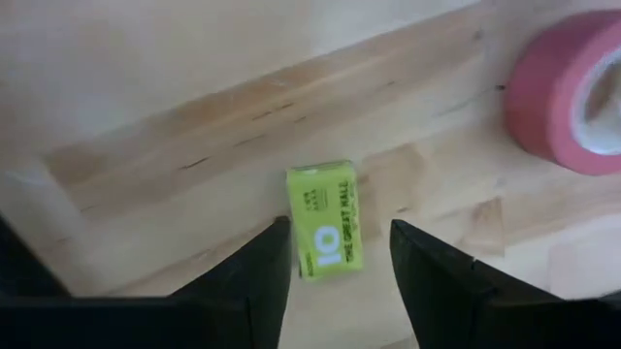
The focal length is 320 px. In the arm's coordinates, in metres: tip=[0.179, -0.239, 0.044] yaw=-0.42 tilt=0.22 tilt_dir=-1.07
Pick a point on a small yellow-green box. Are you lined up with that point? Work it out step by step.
Small yellow-green box: at (320, 183)
Spot straight below the gripper: (326, 193)
Gap right in the image ~ -0.002 m
Gap up in the image ~ 0.005 m
Image right, in the arm's axes = (cos(yaw), sin(yaw)) = (cos(-0.42), sin(-0.42)) = (0.913, -0.408)
Image up, in the arm's axes = (-sin(yaw), cos(yaw)) = (0.408, 0.913)
Move = gap right * image right + gap up * image up = -0.002 * (0.913, -0.408) + 0.005 * (0.408, 0.913) = (0.000, 0.005) m
New position = tip + move = (0.179, -0.239) + (0.000, 0.005) = (0.179, -0.234) m
Length of the move = sqrt(0.000**2 + 0.005**2) = 0.005 m
Lined up (within 0.02 m)? 0.005 < 0.02, so yes
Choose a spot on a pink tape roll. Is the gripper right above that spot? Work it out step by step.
Pink tape roll: at (566, 59)
Spot straight below the gripper: (326, 193)
Gap right in the image ~ 0.091 m
Gap up in the image ~ 0.053 m
Image right, in the arm's axes = (cos(yaw), sin(yaw)) = (cos(-0.42), sin(-0.42)) = (0.913, -0.408)
Image up, in the arm's axes = (-sin(yaw), cos(yaw)) = (0.408, 0.913)
Move = gap right * image right + gap up * image up = 0.091 * (0.913, -0.408) + 0.053 * (0.408, 0.913) = (0.105, 0.011) m
New position = tip + move = (0.179, -0.239) + (0.105, 0.011) = (0.284, -0.228) m
Length of the move = sqrt(0.105**2 + 0.011**2) = 0.106 m
Lined up (within 0.02 m)? 0.106 >= 0.02, so no
